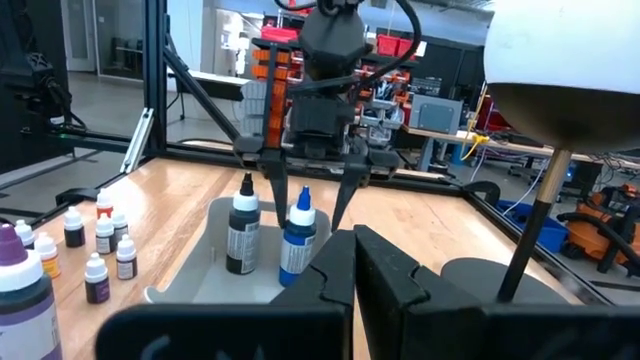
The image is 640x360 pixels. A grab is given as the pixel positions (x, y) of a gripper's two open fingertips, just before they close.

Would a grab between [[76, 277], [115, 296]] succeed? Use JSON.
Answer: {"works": true}

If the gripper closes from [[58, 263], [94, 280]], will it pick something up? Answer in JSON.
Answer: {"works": false, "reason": "finger_hits_object"}

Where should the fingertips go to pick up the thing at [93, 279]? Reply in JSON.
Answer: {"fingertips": [[81, 280], [113, 290]]}

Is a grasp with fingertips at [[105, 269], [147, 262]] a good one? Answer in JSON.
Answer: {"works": true}

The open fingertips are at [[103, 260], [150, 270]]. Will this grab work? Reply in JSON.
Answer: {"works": true}

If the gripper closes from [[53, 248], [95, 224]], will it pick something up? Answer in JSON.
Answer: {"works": true}

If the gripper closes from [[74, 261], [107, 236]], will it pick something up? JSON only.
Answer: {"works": false, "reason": "misses"}

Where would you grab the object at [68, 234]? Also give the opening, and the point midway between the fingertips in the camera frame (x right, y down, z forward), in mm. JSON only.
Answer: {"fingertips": [[59, 232], [90, 237]], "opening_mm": 37, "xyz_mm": [-292, 64, 381]}

